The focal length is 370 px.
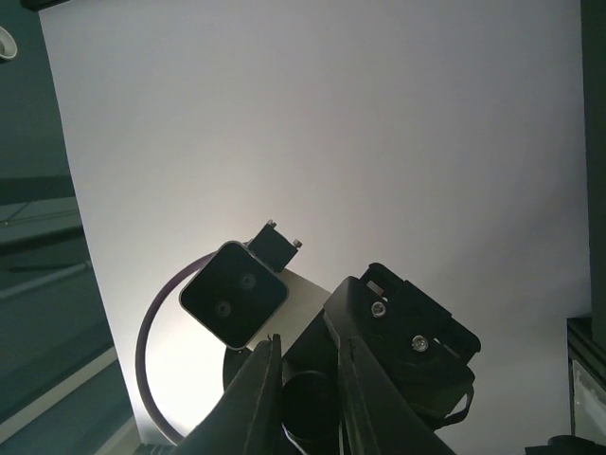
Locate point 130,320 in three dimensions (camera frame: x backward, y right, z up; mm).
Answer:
(-855, -392, -214)

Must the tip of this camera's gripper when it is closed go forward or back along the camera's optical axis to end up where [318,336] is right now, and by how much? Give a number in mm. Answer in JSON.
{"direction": "forward", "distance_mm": 70}

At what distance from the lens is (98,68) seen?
754 mm

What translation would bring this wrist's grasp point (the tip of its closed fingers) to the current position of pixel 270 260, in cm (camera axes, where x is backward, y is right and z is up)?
(-9.5, -1.8, 1.7)

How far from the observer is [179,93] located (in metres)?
0.718

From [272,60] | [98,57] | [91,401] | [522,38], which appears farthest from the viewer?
[91,401]

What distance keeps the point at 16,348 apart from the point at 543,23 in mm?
1425

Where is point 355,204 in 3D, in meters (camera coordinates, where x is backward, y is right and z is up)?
(-0.676, 0.103, 0.044)

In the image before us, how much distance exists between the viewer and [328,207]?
2.260 feet

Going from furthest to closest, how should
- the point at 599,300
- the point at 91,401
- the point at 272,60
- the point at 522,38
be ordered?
the point at 91,401 > the point at 272,60 > the point at 522,38 > the point at 599,300

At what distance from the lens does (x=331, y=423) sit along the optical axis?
0.258ft

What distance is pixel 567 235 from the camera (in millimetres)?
600

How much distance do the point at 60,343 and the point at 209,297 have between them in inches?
42.71

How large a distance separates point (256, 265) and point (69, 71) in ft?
2.708

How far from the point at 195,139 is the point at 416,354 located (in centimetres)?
67.0

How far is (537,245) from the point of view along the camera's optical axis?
61.4 centimetres

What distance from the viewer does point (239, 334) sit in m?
0.183

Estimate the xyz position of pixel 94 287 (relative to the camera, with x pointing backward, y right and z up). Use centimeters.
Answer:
(-95.5, -53.2, -15.3)

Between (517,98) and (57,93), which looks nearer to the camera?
(517,98)

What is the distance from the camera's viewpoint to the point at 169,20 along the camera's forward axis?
69.4 centimetres

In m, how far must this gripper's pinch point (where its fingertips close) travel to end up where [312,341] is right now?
0.072

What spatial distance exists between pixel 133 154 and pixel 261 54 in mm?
336

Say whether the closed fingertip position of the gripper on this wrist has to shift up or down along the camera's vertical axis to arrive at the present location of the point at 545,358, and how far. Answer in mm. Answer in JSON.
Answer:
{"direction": "down", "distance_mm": 197}

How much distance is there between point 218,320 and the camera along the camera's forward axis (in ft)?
0.599

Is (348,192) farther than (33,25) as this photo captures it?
No

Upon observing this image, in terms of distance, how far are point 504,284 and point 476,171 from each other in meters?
0.204

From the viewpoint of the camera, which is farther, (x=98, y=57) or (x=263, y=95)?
(x=98, y=57)
